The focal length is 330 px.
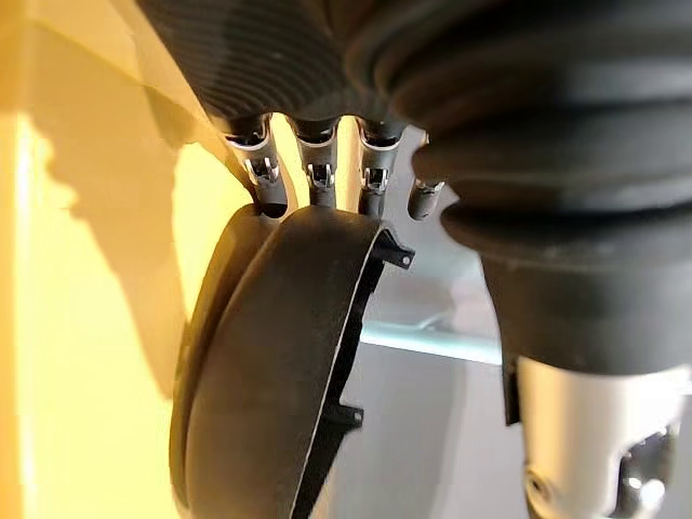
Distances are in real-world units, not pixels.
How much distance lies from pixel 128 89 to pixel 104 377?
7.6cm

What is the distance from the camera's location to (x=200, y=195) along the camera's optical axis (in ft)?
0.387

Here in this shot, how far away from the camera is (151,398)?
11.0 cm

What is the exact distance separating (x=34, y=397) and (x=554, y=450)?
0.352 ft

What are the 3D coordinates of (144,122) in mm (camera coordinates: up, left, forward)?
(40, 56, 87)

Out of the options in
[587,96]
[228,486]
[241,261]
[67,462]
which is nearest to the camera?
[587,96]

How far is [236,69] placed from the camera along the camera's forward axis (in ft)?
0.253

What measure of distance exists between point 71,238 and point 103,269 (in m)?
0.012

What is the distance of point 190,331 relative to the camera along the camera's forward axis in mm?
126

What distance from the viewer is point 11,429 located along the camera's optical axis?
2.64 inches

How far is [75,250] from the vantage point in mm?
74

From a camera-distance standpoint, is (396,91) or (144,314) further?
(144,314)

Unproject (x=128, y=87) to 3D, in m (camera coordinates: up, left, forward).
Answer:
(0.046, 0.056, 0.080)

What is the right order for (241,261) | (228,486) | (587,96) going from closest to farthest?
1. (587,96)
2. (228,486)
3. (241,261)

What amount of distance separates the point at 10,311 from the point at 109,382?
1.45 inches

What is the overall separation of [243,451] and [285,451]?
0.015 m

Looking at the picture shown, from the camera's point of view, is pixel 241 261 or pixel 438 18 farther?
pixel 241 261

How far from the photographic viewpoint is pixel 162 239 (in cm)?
10.2

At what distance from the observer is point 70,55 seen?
2.54 inches

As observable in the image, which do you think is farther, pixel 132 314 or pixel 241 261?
pixel 241 261

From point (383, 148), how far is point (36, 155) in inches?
3.98

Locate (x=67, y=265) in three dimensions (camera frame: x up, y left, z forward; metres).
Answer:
(0.002, 0.064, 0.073)

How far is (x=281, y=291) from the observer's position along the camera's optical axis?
0.410ft
